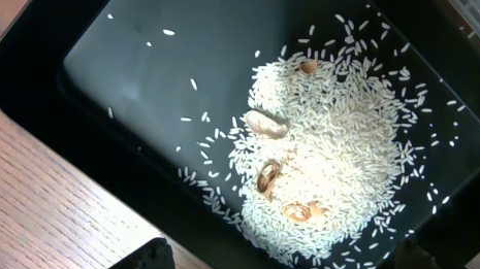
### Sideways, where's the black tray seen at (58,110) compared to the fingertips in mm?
left 130

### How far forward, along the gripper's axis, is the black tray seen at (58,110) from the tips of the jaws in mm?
110

